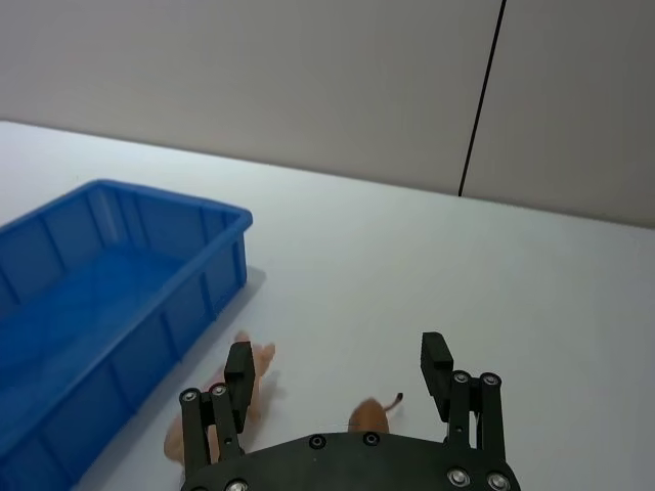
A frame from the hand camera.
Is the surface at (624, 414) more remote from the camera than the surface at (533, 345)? no
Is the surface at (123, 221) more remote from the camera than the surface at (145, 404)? yes
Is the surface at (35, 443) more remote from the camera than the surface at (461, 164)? no
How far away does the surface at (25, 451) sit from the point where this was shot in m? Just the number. 0.189
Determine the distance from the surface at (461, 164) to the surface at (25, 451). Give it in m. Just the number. 0.500
